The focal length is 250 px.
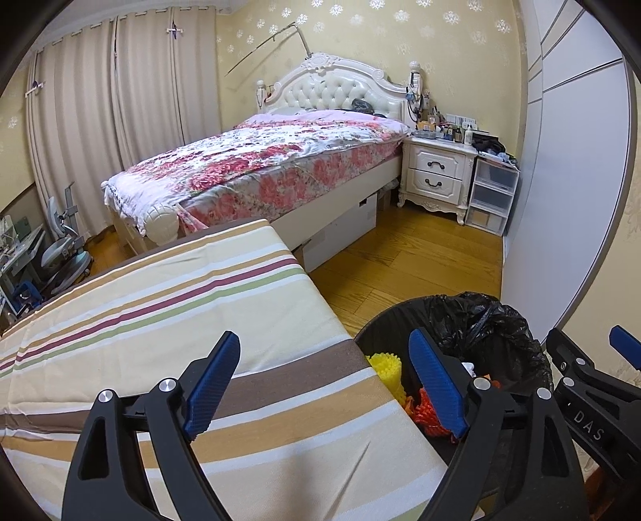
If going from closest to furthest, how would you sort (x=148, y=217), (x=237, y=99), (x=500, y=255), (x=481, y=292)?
(x=148, y=217)
(x=481, y=292)
(x=500, y=255)
(x=237, y=99)

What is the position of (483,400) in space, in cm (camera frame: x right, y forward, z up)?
(5.2, 5.9, -4.3)

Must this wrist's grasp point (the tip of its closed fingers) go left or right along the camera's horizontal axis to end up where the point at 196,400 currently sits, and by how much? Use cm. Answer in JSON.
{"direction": "left", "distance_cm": 4.2}

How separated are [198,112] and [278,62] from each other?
112.9 centimetres

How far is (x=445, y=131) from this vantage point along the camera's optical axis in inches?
57.84

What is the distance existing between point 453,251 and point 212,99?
3.136 meters

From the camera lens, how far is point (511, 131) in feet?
4.057

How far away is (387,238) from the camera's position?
146.1 centimetres

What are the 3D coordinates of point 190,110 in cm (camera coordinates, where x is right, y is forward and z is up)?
(-158.3, 215.5, 190.0)

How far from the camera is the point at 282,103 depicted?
219.9cm

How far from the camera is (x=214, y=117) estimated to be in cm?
247.4

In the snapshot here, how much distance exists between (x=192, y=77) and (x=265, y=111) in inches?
42.64

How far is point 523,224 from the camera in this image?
923mm

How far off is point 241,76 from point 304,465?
3.516 metres

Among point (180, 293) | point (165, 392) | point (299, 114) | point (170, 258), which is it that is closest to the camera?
point (165, 392)

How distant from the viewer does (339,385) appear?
15.7cm

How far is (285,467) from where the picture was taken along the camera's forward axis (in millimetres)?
112

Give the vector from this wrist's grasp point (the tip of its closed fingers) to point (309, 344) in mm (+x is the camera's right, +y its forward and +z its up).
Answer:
(-11, 56, -23)

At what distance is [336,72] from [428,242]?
1745 mm

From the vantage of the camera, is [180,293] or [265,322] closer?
[265,322]

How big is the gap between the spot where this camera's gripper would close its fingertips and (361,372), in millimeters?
58

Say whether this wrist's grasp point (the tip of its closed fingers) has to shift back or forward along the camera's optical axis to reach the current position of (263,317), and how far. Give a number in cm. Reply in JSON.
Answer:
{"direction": "forward", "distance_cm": 8.0}

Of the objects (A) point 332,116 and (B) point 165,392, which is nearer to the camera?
(B) point 165,392

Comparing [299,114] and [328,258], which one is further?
[299,114]

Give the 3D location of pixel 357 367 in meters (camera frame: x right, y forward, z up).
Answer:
(0.025, 0.168, -0.071)

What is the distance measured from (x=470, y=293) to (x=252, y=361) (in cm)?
29.3

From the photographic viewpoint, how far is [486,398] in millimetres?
60
